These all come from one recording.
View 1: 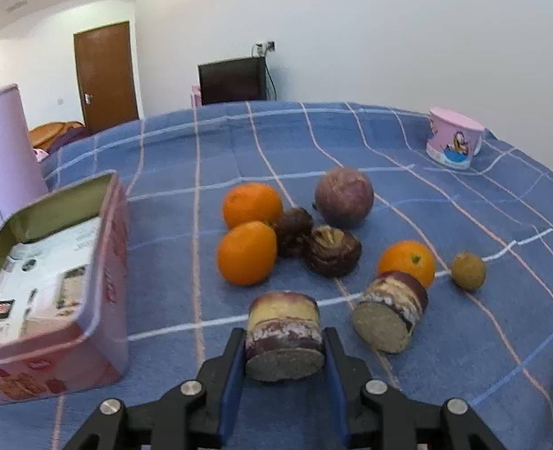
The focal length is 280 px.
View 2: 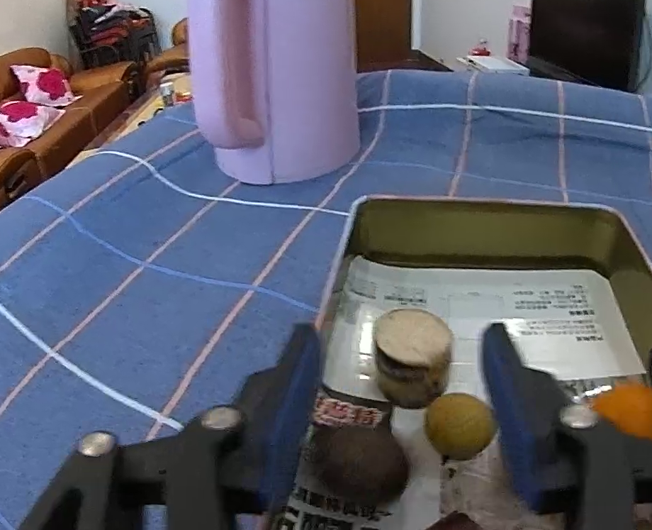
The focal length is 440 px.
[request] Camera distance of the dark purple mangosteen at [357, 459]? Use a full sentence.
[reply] By my estimate, the dark purple mangosteen at [357, 459] is 140 mm from the camera.
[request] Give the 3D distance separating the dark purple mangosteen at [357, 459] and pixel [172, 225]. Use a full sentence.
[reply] A straight line from the dark purple mangosteen at [357, 459] to pixel [172, 225] would be 226 mm long.
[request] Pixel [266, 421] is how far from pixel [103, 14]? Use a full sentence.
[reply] In the real scene, pixel [103, 14] and pixel [266, 421] are separated by 4077 mm, point to point.
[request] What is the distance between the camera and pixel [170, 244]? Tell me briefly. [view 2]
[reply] The depth of pixel [170, 244] is 287 mm.
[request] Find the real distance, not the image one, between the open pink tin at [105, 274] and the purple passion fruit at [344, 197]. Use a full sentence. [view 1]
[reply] Measured point to point, the open pink tin at [105, 274] and the purple passion fruit at [344, 197] are 165 mm apart.
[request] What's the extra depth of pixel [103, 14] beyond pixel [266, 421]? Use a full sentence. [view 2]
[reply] Pixel [103, 14] sits deeper in the scene than pixel [266, 421], by 2859 mm.
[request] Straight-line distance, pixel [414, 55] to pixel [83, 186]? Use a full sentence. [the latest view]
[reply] In the real scene, pixel [414, 55] and pixel [83, 186] are separated by 4272 mm, point to point.
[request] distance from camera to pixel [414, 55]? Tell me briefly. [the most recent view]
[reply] From the lens, pixel [414, 55] is about 3921 mm away.
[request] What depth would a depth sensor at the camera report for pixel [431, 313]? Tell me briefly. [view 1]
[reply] Pixel [431, 313] is at a depth of 139 mm.
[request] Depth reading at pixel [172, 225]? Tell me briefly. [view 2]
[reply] In camera coordinates, pixel [172, 225] has a depth of 306 mm.
